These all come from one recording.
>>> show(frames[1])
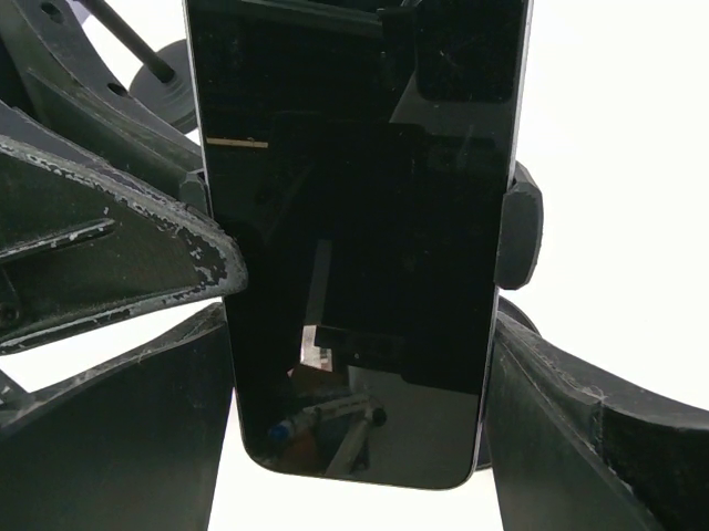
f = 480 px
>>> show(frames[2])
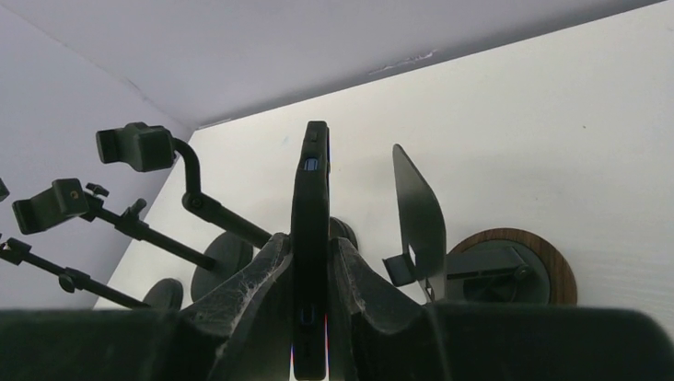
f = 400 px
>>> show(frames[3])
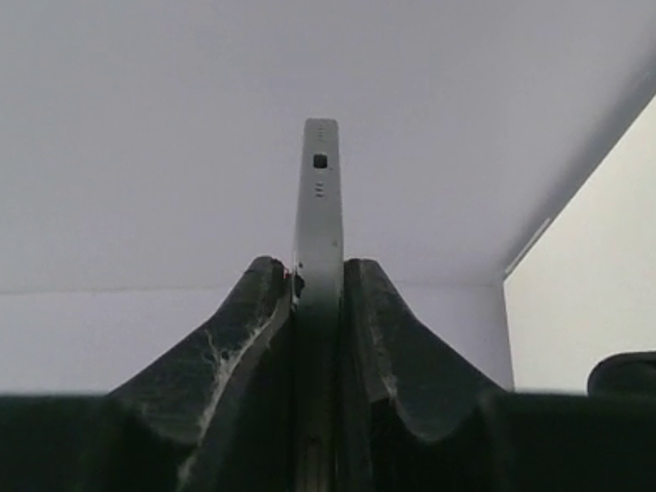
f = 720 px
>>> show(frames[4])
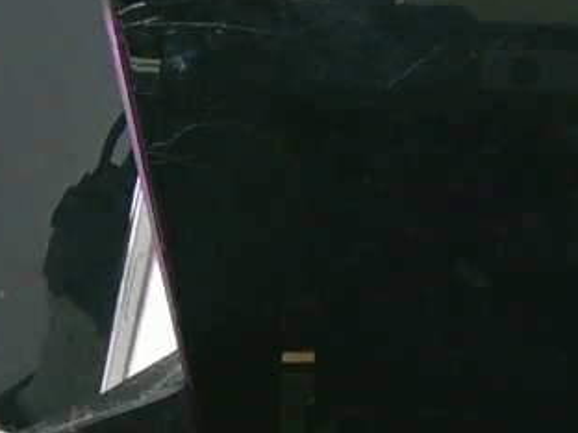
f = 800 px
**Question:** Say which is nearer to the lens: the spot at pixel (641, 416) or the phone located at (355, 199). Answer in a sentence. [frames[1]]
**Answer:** Comparing the spot at pixel (641, 416) with the phone located at (355, 199), the nearer to the camera is the spot at pixel (641, 416).

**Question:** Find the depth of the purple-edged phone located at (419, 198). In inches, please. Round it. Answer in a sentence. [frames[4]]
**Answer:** The camera's distance to the purple-edged phone located at (419, 198) comes out to 4 in.

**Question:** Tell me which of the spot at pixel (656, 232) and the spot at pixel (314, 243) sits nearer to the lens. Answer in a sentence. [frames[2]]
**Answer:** In the comparison between the spot at pixel (656, 232) and the spot at pixel (314, 243), the closer to the camera is the spot at pixel (314, 243).

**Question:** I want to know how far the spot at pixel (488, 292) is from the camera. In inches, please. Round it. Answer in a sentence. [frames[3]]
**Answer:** Seen from the camera, the spot at pixel (488, 292) lies at a depth of 35 in.

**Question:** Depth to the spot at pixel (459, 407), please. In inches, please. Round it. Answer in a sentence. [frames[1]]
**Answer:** The camera's distance to the spot at pixel (459, 407) comes out to 5 in.

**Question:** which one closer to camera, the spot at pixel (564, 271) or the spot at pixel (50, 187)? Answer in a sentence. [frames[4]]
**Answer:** In the comparison between the spot at pixel (564, 271) and the spot at pixel (50, 187), the closer to the camera is the spot at pixel (564, 271).

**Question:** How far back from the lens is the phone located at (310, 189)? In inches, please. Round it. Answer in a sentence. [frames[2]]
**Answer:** From the look of it, the phone located at (310, 189) is 5 in from the camera.

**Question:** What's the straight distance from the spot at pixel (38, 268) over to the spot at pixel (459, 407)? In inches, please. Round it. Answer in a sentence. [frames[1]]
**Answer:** Measured in 3D, the distance from the spot at pixel (38, 268) to the spot at pixel (459, 407) is 5 in.

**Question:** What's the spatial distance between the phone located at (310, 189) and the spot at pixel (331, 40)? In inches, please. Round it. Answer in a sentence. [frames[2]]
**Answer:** Measured point to point, the phone located at (310, 189) and the spot at pixel (331, 40) are 17 in apart.

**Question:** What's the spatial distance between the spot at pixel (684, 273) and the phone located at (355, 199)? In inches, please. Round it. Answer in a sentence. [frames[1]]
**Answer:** The estimated distance from the phone located at (355, 199) to the spot at pixel (684, 273) is 10 in.

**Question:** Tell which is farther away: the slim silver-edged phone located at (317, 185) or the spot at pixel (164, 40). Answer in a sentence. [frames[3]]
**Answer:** Checking the slim silver-edged phone located at (317, 185) against the spot at pixel (164, 40), the farther from the camera turns out to be the spot at pixel (164, 40).

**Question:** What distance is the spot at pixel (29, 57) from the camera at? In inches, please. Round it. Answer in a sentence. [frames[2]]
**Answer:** The camera sees the spot at pixel (29, 57) at a depth of 31 in.

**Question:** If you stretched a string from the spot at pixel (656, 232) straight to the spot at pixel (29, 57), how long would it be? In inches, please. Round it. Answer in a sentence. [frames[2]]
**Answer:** The spot at pixel (29, 57) lies at a distance from the spot at pixel (656, 232) of about 40 in.

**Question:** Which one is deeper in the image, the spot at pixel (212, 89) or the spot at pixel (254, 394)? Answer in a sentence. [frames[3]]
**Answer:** Depth comparison of the spot at pixel (254, 394) and the spot at pixel (212, 89): the farther is the spot at pixel (212, 89).

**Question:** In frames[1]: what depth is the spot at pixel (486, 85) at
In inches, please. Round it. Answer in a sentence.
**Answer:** The camera sees the spot at pixel (486, 85) at a depth of 4 in.

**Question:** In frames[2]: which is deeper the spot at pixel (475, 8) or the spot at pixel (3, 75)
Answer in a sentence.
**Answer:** Between the spot at pixel (475, 8) and the spot at pixel (3, 75), the object deeper in the scene is the spot at pixel (3, 75).

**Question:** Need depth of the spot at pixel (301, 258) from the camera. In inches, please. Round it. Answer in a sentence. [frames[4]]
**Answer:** The distance between the lens and the spot at pixel (301, 258) is 4 in.

